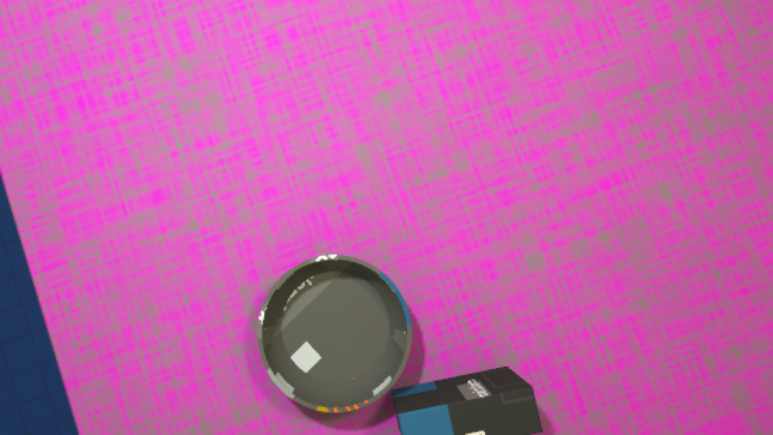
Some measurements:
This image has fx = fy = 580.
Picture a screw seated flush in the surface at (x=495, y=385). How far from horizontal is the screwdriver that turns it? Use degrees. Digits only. 0
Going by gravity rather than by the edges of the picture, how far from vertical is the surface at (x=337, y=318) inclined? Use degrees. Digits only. 90
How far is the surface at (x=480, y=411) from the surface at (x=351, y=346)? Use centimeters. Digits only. 8.1
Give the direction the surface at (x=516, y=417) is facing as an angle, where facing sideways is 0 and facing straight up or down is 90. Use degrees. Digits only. 90
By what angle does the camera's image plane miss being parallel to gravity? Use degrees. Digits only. 86
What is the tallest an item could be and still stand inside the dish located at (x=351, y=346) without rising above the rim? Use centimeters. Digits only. 2.3
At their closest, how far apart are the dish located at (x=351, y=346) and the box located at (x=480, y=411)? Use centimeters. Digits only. 0.7
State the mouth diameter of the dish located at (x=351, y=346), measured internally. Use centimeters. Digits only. 7.9
